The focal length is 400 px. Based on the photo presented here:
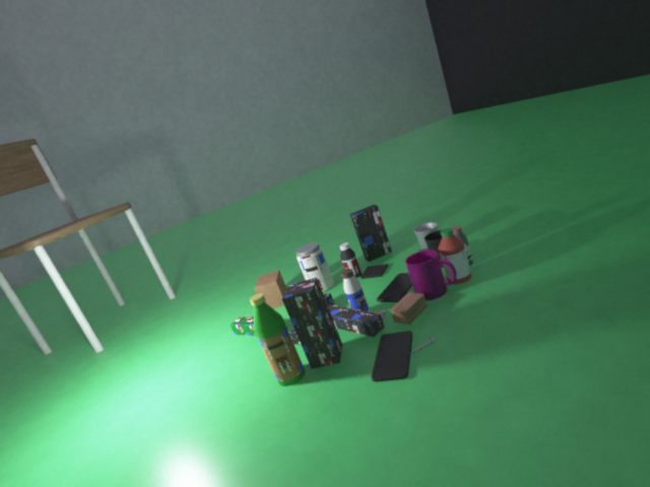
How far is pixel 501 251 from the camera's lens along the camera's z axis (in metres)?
1.115

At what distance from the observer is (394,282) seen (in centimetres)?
114.2

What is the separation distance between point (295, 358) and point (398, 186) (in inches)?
65.03

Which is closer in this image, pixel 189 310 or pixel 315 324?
pixel 315 324

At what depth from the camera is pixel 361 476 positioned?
593 millimetres

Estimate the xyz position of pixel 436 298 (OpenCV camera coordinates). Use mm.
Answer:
(279, 139, 994)

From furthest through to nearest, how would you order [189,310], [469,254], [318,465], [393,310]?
[189,310], [469,254], [393,310], [318,465]

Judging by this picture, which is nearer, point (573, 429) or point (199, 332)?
point (573, 429)

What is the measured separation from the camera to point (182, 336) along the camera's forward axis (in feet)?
4.378

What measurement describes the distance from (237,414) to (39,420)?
27.56 inches

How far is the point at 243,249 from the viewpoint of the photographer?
219.7cm

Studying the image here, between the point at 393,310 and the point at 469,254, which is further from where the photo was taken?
the point at 469,254

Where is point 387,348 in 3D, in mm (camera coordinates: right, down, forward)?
(135, 227, 856)

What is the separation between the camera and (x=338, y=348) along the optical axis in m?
0.902

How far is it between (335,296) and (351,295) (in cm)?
20.8

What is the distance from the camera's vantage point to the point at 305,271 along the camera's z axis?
1.254 meters

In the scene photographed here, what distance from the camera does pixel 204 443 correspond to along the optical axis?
0.784m

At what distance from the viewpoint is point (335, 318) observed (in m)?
1.008

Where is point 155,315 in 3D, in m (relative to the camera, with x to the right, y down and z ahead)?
(-0.701, 0.297, 1.644)

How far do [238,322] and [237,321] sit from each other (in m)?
0.011

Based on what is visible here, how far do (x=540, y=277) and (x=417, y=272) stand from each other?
10.98 inches

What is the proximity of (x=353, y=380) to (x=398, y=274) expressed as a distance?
0.451m

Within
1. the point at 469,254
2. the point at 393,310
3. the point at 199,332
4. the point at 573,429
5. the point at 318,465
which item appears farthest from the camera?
the point at 199,332
